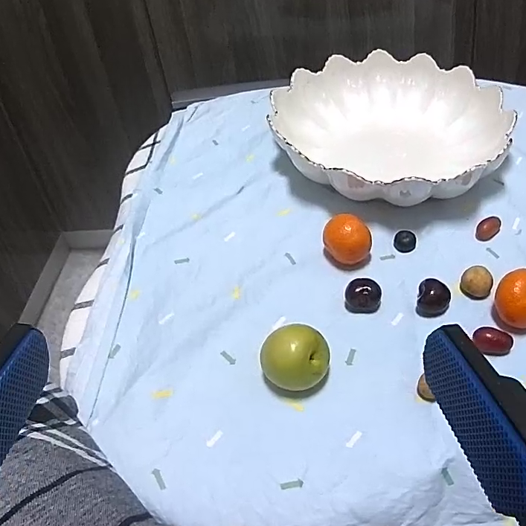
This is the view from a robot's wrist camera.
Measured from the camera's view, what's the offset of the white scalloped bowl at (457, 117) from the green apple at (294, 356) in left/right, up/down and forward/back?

9.6 inches to the right / 8.2 inches up / 9.2 inches forward

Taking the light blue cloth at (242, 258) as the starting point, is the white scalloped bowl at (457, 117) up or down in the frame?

up

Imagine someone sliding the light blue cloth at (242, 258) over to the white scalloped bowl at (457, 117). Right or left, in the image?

right

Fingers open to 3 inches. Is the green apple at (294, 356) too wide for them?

no

